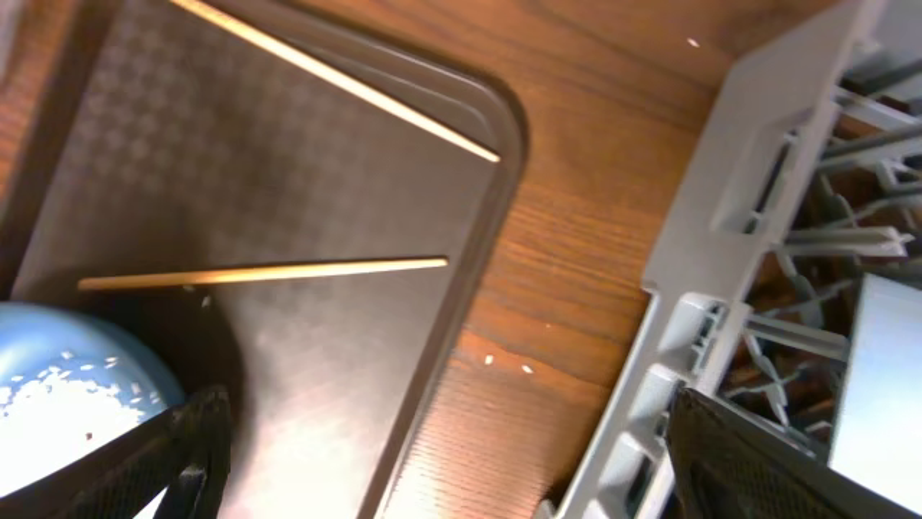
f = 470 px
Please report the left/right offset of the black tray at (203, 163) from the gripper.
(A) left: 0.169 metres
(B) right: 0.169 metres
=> A
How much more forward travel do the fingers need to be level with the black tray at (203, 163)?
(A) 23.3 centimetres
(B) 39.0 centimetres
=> A
